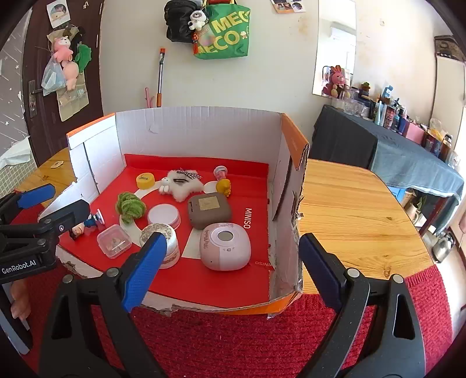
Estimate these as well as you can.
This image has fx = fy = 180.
- Let me know the depth of the point at (111,131).
- 24.5 centimeters.
- Estimate depth: the point at (162,188).
- 23.4 centimeters.
- In this picture, how far from the camera is the point at (271,95)?
- 107.4 centimeters.
- From this vantage point, how far off is the point at (183,64)?
- 100.6 centimeters.
- Which is further into the scene, the point at (319,64) or the point at (356,227)?
- The point at (319,64).
- Can you tell how far the point at (166,262) is from the camera?
- 14.2 centimeters.
